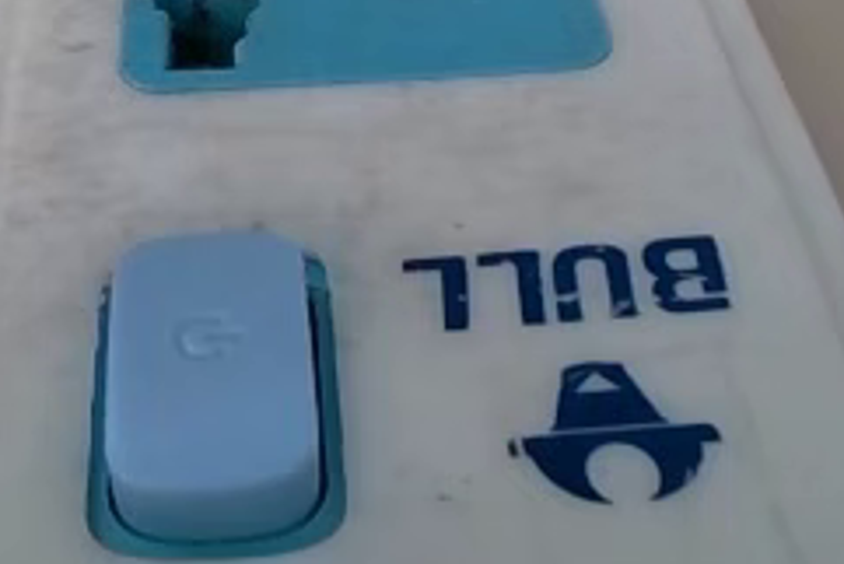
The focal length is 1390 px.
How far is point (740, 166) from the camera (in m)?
0.08
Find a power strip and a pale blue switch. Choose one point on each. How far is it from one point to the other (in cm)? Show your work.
Power strip: at (422, 464), depth ≈ 6.9 cm
Pale blue switch: at (211, 446), depth ≈ 6.7 cm
Gap in the image plane ≈ 1.1 cm
Depth gap = 6.9 - 6.7 = 0.2 cm
Total distance = sqrt(gap in the image plane^2 + depth gap^2) = sqrt(1.1^2 + 0.2^2) = 1.1 cm
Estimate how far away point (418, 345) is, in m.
0.07
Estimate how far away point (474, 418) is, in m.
0.07
